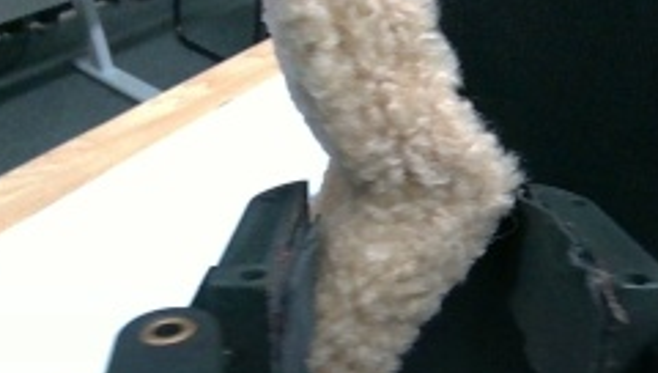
the spot at (426, 253) depth from viewpoint (mm) ... 88
the spot at (138, 141) to the spot at (31, 111) dist (mm) ... 1392
the spot at (75, 20) or the spot at (138, 160) nearer camera ... spot at (138, 160)
camera depth of the spot at (37, 204) (mm) ... 437
